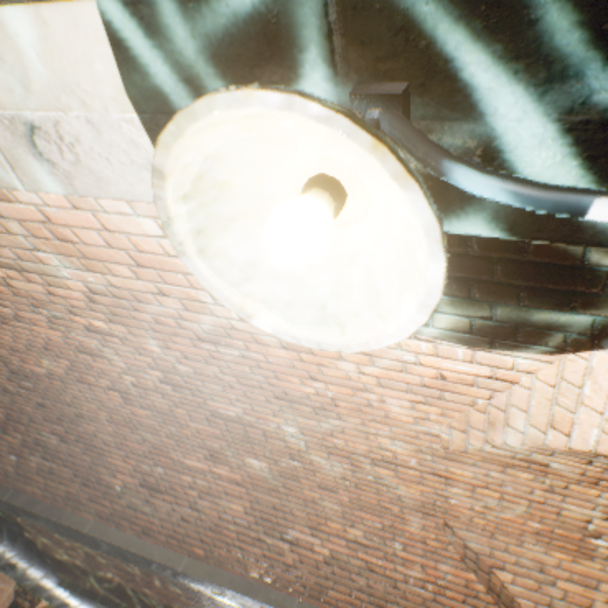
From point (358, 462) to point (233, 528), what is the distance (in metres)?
2.00

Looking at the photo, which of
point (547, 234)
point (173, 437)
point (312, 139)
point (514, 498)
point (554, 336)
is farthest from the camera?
point (173, 437)

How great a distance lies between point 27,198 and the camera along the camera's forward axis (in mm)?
2262

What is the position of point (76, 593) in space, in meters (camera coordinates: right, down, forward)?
(-4.42, 5.70, 10.81)

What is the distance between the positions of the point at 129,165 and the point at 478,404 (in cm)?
175

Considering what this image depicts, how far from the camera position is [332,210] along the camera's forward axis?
872mm

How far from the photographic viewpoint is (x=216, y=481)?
4475 millimetres

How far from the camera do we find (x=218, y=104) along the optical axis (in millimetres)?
698

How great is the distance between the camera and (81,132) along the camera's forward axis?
5.18 ft

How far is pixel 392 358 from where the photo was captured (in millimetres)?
2296

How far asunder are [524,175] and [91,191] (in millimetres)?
1330

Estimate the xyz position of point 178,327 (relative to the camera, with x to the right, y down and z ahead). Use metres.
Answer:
(-0.66, 0.12, 2.89)

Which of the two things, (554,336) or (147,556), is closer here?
(554,336)

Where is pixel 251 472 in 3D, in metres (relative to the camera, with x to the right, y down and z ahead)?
(-0.39, 1.29, 4.12)

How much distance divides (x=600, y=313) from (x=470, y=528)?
2256mm

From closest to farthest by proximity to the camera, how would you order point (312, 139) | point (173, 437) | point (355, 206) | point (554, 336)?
point (312, 139) → point (355, 206) → point (554, 336) → point (173, 437)

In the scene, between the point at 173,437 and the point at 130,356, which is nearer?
the point at 130,356

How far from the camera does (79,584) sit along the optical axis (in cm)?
1073

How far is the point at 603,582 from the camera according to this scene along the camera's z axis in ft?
9.93

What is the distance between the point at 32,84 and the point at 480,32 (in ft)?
4.03

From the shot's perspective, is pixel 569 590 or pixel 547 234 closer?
pixel 547 234

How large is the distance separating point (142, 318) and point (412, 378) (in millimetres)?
1526

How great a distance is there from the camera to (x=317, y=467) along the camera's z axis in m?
3.63
